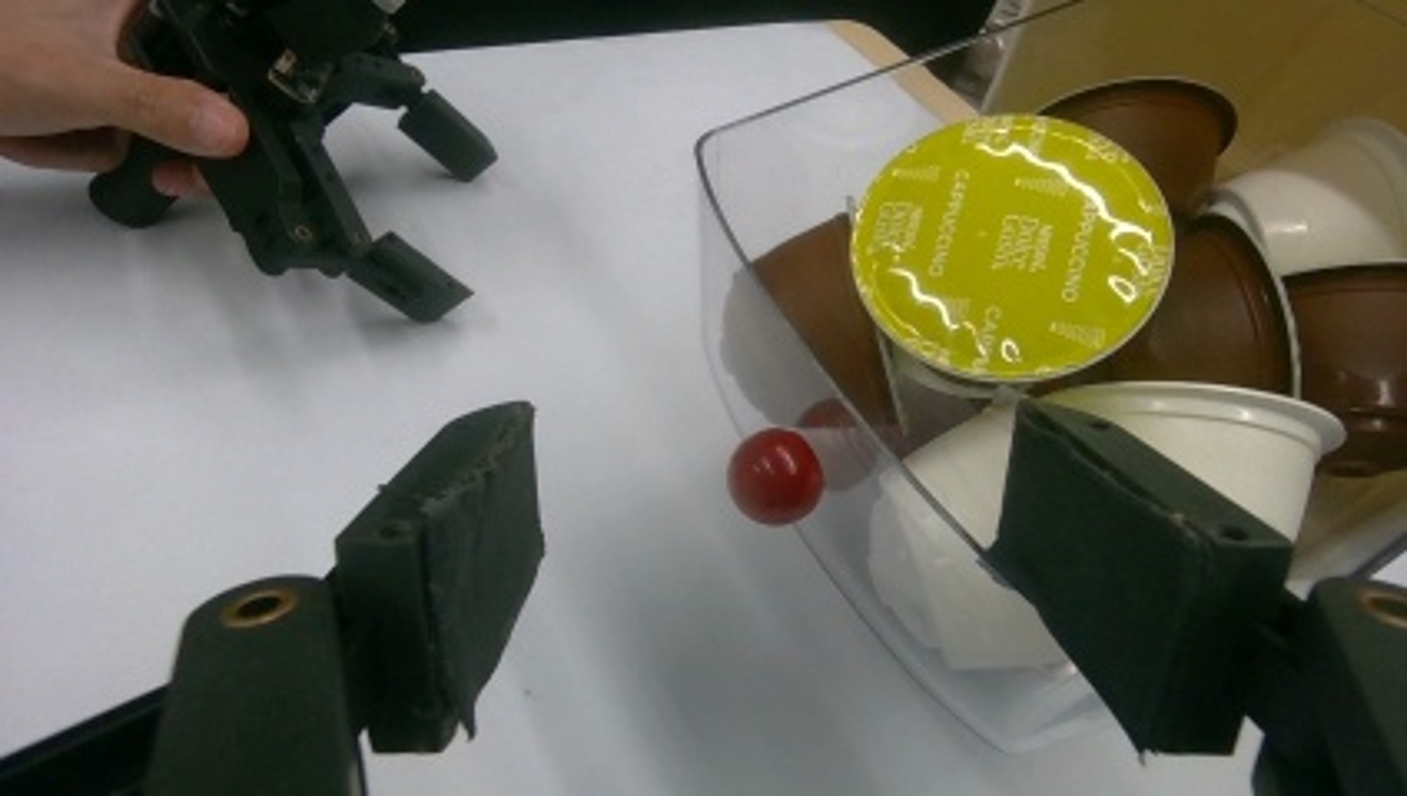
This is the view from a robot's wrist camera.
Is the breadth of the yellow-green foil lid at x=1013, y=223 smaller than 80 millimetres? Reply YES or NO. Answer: YES
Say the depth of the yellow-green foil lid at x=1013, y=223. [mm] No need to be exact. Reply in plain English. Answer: The distance from the camera to the yellow-green foil lid at x=1013, y=223 is 126 millimetres.
